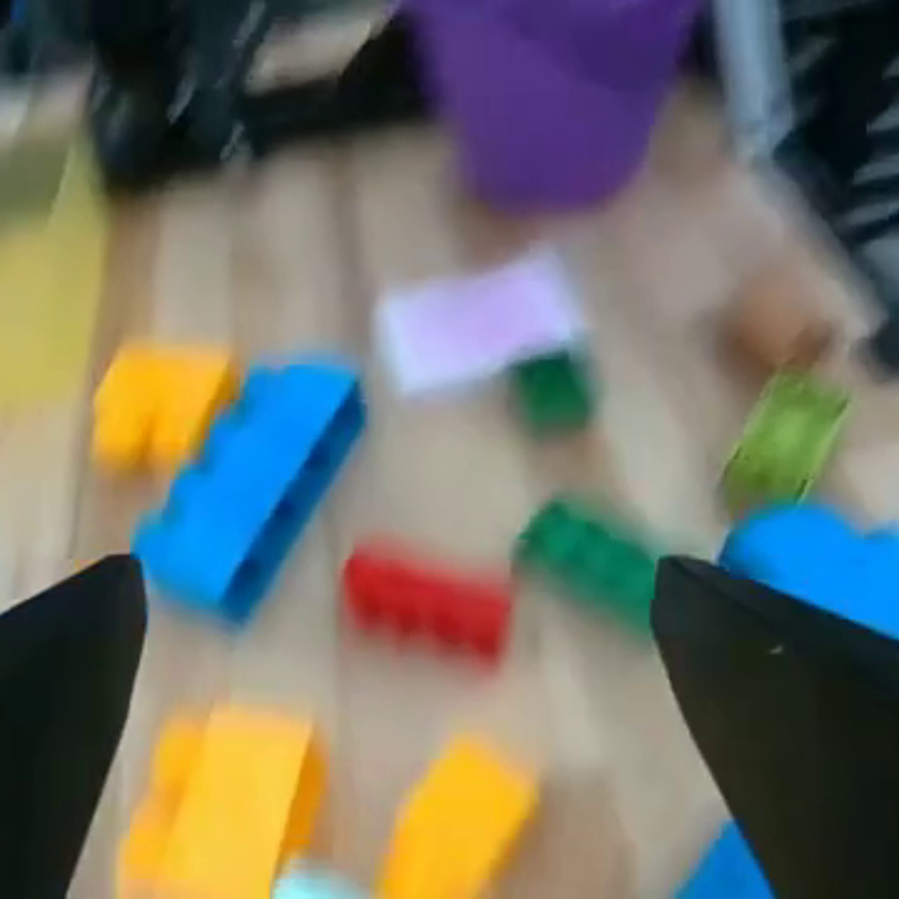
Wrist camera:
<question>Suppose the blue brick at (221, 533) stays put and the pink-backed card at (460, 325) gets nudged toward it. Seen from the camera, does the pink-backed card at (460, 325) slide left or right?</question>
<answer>left</answer>
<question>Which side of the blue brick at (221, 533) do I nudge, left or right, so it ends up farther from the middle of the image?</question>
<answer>right</answer>
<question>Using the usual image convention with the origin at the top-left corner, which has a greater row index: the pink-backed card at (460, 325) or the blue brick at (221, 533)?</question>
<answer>the blue brick</answer>
